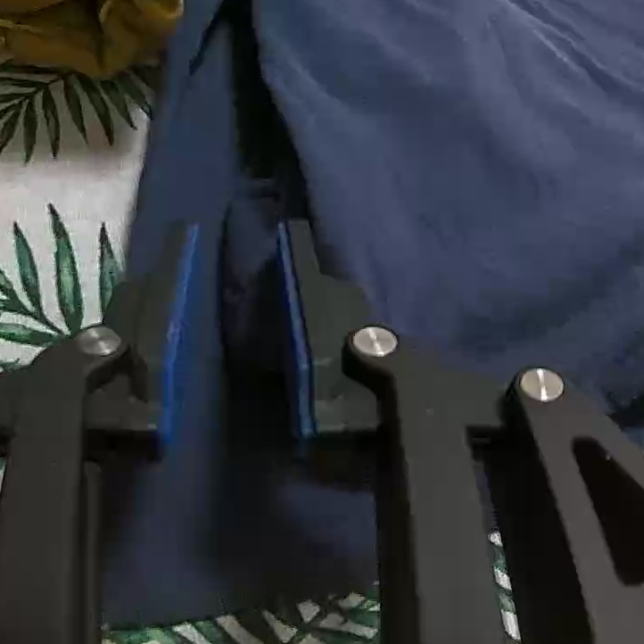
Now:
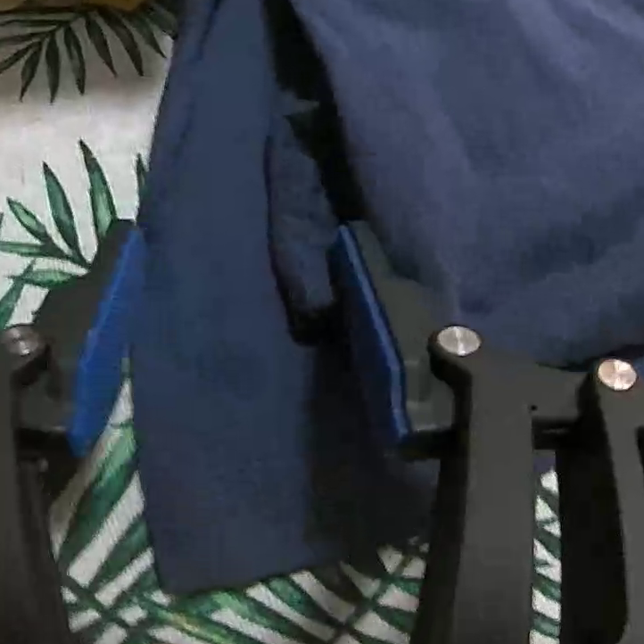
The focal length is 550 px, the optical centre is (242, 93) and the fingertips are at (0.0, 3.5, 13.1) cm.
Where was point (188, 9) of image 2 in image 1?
[160, 83]
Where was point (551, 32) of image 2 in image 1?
[515, 117]
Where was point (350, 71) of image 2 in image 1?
[313, 145]
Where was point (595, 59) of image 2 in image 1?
[558, 145]
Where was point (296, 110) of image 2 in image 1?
[256, 185]
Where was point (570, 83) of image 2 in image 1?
[529, 169]
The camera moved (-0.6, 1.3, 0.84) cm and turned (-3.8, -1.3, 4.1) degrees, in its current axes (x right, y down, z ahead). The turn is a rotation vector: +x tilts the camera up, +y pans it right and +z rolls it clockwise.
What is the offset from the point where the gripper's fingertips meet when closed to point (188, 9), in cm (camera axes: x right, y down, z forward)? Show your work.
In image 1: (160, 83)
Lens distortion: small
With the camera's turn undone = (160, 83) rotated by (3.8, 1.3, -4.1) degrees = (171, 52)
Disparity in y = 52 - 9 = 43 px
Pixels from centre = 52 - 93 = -41 px
Depth = (focal length × move down - pixels from centre × move ahead) / disparity = (550 × 1.3 - (-41) × 0.84) / 43 = (715 - (-34.44)) / 43 = 749.44 / 43 = 17.4 cm
Right of the camera = (x - centre x) × depth / focal length = (188 - 242) × 17.4 / 550 = -1.7 cm
Down from the camera = (y - centre y) × depth / focal length = (9 - 93) × 17.4 / 550 = -2.7 cm
From the fingertips = (right, down, depth) - fingertips = (-1.7, -2.7, 17.4) - (0.0, 3.5, 13.1) = (-1.7, -6.2, 4.3) cm
Between the fingers? no
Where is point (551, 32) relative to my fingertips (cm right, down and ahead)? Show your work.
In image 1: (515, 117)
Lens distortion: too large to triangulate
Estimated depth ≈ 17.2 cm
Right of the camera ≈ 11.0 cm
Down from the camera ≈ -2.2 cm
From the fingertips = (right, down, depth) - fingertips = (11.0, -2.2, 17.2) - (0.0, 3.5, 13.1) = (11.0, -5.7, 4.1) cm
Between the fingers? no
